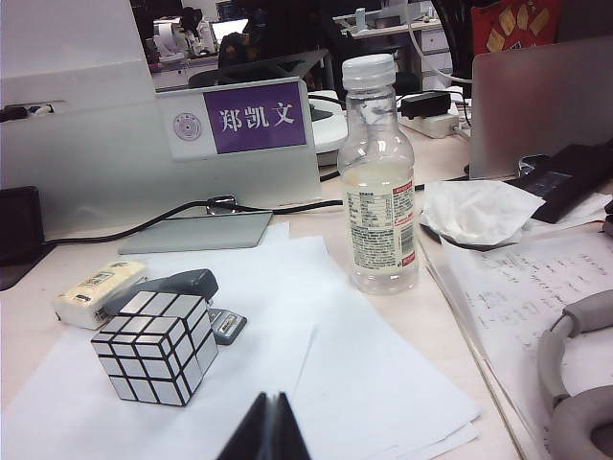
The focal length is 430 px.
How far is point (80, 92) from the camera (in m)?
0.69
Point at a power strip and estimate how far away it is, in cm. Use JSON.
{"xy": [437, 126], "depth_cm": 81.1}
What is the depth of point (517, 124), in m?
0.58
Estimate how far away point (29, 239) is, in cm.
59.7
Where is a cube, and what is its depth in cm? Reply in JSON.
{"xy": [156, 350], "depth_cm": 28.9}
